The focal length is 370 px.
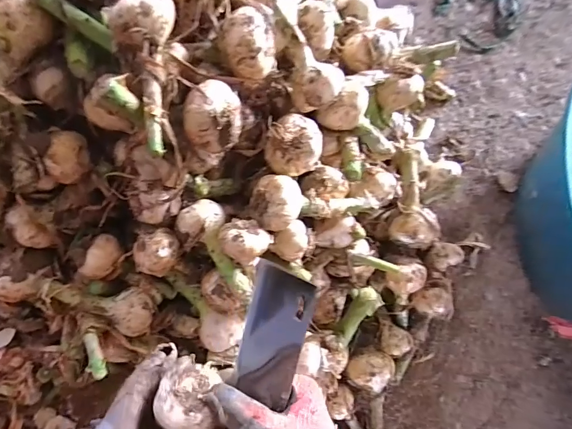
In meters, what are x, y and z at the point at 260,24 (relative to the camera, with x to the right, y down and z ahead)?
(-0.024, -0.153, 0.319)

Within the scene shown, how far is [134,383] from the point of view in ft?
0.865

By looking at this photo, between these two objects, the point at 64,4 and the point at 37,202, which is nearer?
the point at 64,4

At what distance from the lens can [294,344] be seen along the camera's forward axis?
27.7cm

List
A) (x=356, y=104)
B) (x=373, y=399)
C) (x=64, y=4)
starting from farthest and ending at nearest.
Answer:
1. (x=373, y=399)
2. (x=356, y=104)
3. (x=64, y=4)

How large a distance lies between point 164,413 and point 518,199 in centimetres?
57.8

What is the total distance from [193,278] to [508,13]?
678mm

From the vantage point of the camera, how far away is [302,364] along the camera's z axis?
0.394 metres

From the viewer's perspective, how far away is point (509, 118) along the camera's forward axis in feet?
2.146

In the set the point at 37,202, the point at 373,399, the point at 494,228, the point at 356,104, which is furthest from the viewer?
the point at 494,228

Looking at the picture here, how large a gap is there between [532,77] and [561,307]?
37.9 centimetres

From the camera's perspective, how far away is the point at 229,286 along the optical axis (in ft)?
1.166

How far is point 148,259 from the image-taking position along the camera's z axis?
1.117 ft

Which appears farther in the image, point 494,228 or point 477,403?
point 494,228

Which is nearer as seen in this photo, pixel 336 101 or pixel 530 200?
pixel 336 101

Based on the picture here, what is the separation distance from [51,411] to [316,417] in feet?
1.156

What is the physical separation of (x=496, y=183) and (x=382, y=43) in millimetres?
319

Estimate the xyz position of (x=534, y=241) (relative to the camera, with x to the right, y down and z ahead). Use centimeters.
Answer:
(32.6, 4.1, 54.4)

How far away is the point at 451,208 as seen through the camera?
23.80 inches

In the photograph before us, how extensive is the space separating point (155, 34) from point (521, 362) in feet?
2.078

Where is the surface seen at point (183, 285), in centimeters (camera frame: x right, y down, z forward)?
(-11.4, 7.9, 38.8)

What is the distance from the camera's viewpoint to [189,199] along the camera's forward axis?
36.2 cm

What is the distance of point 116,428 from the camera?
241mm
